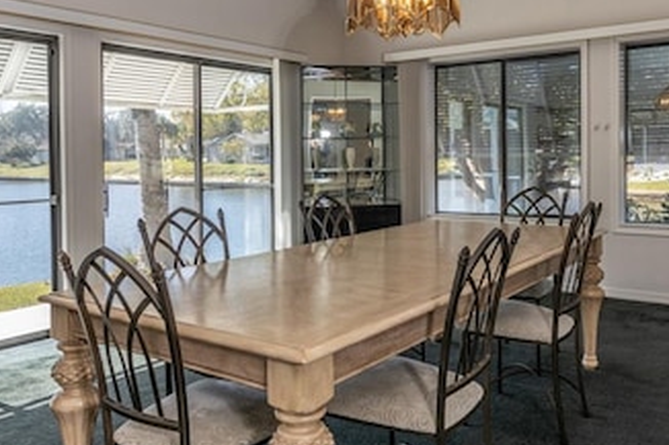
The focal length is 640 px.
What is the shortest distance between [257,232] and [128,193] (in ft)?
4.46

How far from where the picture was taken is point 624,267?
196 inches

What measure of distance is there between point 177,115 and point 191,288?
10.6ft

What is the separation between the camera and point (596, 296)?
11.0 feet

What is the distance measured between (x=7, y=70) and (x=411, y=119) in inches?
132

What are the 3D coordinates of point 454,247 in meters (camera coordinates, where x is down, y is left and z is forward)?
(0.11, -0.56, 2.96)

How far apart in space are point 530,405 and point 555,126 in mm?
2972

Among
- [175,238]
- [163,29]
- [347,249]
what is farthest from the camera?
[175,238]

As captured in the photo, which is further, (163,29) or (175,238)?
(175,238)

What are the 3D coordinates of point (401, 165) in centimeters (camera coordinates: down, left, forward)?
(-56, -64, 601)

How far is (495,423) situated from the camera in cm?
286

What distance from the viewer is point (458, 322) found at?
211 cm

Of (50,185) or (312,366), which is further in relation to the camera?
(50,185)

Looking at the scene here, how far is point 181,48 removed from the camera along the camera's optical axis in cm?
500

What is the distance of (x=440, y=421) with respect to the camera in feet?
6.23

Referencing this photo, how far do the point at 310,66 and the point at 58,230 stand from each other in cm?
267

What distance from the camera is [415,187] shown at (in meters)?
6.05

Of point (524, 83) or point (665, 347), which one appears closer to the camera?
point (665, 347)

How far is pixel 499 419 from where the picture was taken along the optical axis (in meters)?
2.90

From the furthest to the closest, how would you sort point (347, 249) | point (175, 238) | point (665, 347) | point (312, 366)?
point (175, 238) > point (665, 347) > point (347, 249) > point (312, 366)

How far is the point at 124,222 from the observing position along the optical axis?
4.89 meters

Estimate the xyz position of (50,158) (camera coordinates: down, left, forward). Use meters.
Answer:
(-0.44, 1.88, 4.39)

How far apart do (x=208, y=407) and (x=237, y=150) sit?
384 centimetres
